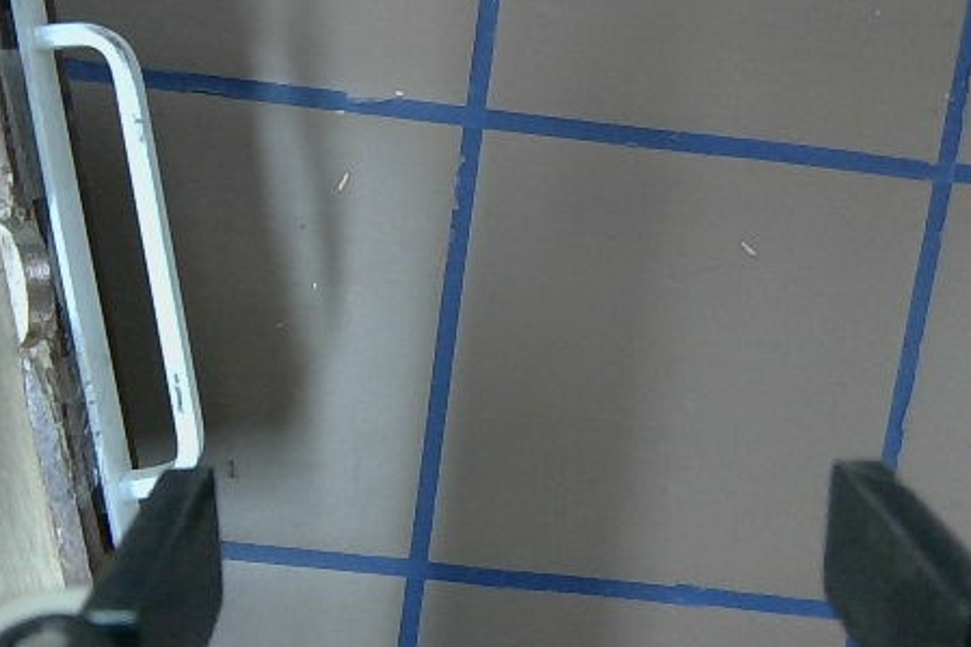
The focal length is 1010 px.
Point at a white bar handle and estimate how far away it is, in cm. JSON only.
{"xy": [96, 377], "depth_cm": 34.4}
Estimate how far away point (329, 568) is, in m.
0.524
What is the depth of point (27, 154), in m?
0.324
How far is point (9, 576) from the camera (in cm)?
39.3
